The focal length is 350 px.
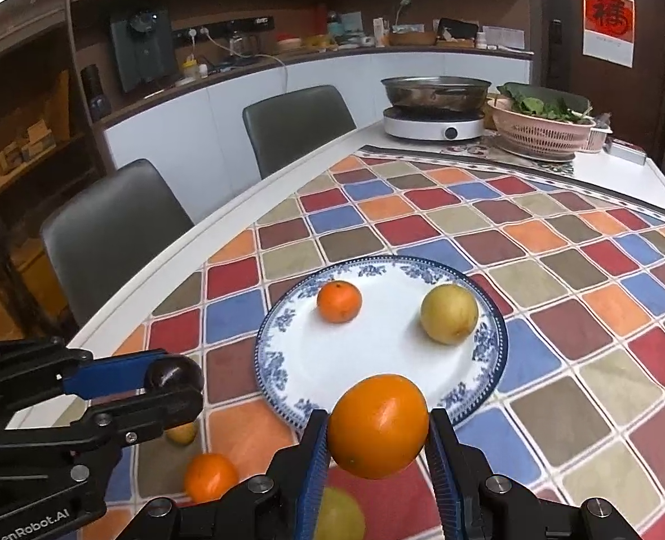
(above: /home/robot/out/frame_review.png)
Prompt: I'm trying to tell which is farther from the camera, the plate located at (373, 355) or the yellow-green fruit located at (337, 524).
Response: the plate

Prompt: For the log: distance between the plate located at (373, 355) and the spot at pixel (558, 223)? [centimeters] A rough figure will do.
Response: 34 centimeters

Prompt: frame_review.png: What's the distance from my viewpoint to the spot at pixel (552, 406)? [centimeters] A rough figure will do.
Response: 21 centimeters

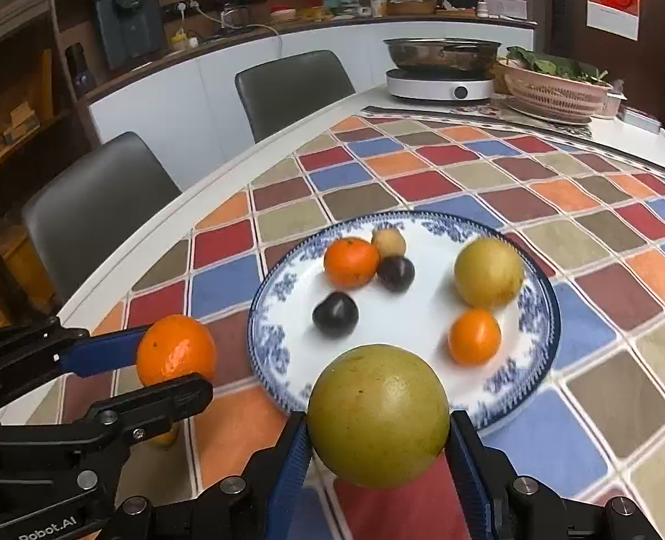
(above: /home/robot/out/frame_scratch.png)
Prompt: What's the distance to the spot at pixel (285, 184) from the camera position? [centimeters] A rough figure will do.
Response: 44 centimeters

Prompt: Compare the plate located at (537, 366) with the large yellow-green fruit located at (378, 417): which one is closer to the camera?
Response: the large yellow-green fruit

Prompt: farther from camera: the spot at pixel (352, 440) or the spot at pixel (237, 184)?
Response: the spot at pixel (237, 184)

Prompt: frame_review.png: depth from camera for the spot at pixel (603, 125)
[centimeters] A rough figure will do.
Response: 65 centimeters

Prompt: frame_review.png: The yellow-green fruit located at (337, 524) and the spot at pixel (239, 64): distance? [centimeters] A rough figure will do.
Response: 166 centimeters

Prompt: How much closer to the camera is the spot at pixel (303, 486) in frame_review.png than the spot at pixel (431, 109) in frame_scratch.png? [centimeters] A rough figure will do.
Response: 57 centimeters

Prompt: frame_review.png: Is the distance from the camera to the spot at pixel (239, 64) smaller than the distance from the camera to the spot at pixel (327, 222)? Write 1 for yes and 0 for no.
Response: 0

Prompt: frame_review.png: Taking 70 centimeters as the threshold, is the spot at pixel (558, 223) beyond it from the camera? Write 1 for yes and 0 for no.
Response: 0

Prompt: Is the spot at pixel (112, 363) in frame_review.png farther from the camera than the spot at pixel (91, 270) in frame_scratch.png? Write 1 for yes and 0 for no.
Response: 0

